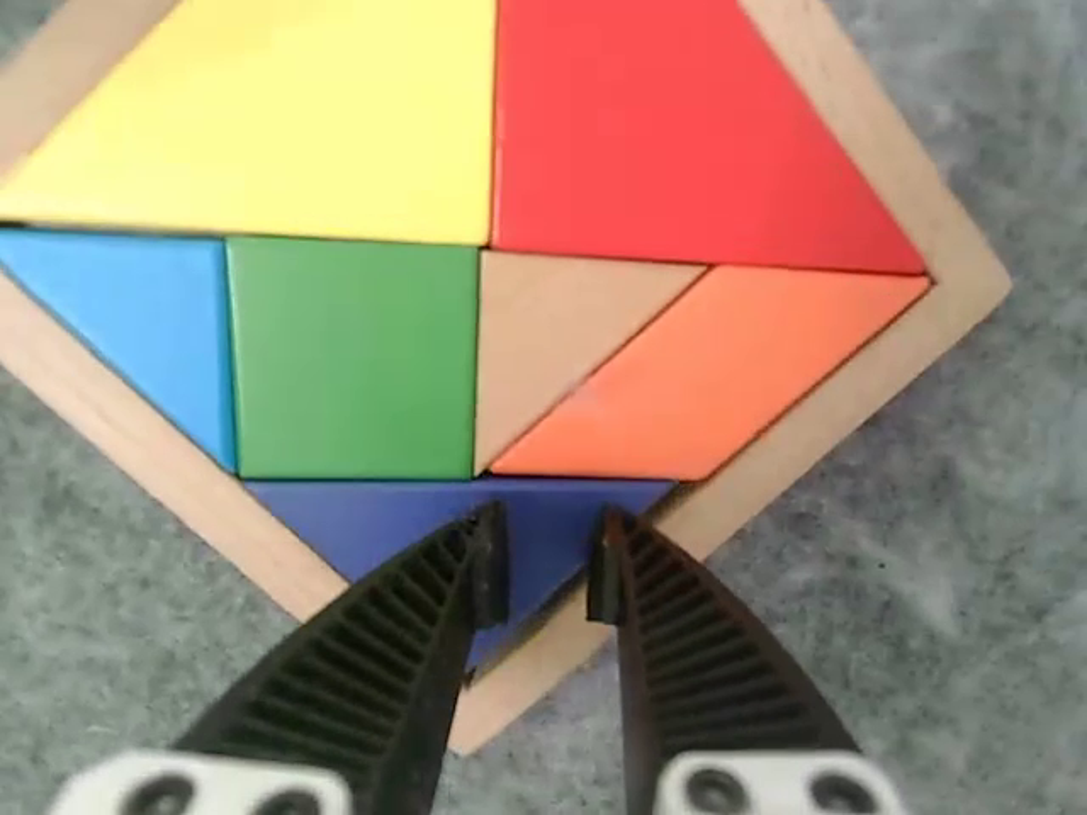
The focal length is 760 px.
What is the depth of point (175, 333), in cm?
10.8
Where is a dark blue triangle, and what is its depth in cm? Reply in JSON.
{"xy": [366, 513], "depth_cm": 11.8}
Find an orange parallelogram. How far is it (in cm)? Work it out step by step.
Position in the image: (714, 372)
Edges: (658, 316), (757, 432)
Size in pixels = sqrt((757 - 658)^2 + (432 - 316)^2) = 153 px
Real size ≈ 2.5 cm
Distance from the camera = focal length * real size / size in pixels = 760 * 2.5 / 153 = 12.4 cm
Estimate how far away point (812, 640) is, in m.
0.139
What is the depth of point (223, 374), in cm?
11.0
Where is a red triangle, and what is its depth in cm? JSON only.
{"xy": [663, 136], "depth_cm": 10.9}
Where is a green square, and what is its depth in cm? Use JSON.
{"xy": [349, 357], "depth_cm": 11.2}
